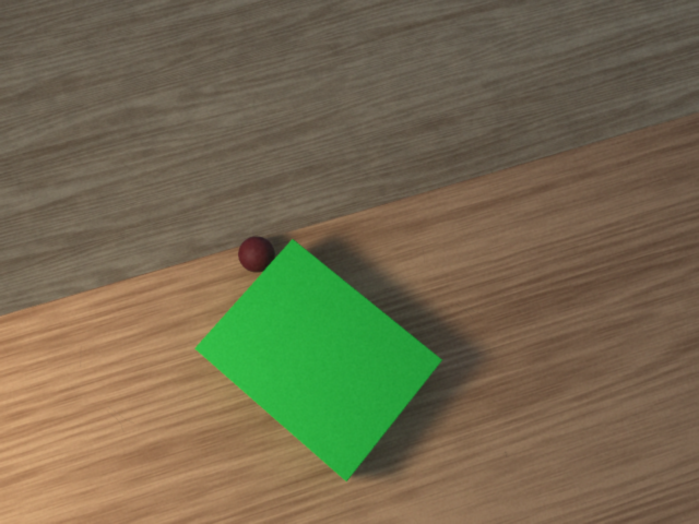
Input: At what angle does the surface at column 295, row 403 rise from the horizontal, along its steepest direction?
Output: 0 deg
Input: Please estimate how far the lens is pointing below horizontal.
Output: 75 deg
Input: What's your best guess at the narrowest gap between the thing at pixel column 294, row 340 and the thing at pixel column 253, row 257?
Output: 0.8 cm
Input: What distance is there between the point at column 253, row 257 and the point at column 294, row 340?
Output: 10.3 cm
